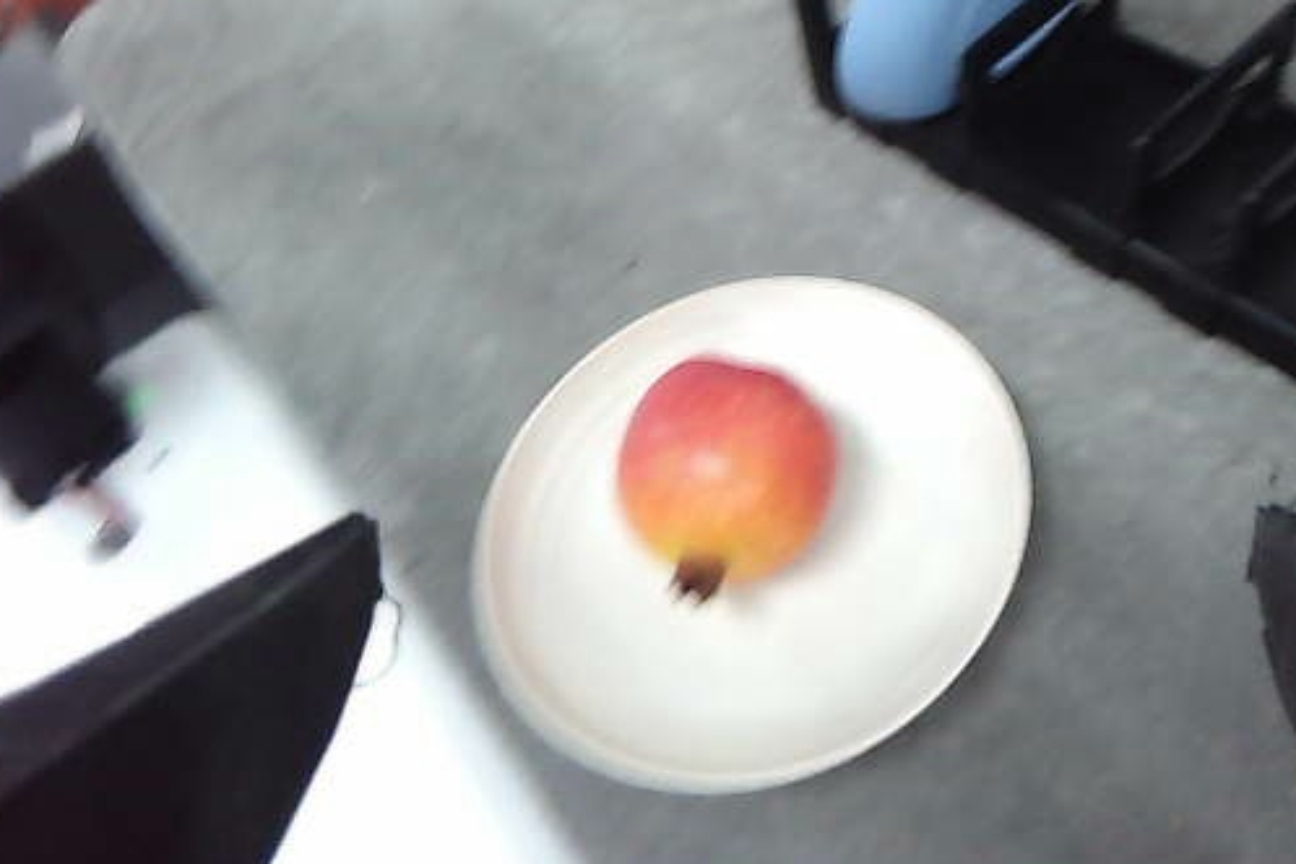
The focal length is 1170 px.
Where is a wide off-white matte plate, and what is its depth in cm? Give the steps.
Pixel: (925, 586)
Endpoints: (547, 741), (957, 330)
Apparent span = sqrt((957 - 547)^2 + (741 - 330)^2) = 581 px
True span ≈ 20.8 cm
Distance = focal length * true span / apparent span = 1170 * 20.8 / 581 = 41.9 cm
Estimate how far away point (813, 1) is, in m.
0.544
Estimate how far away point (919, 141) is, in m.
0.544
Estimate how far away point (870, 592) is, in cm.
41.9
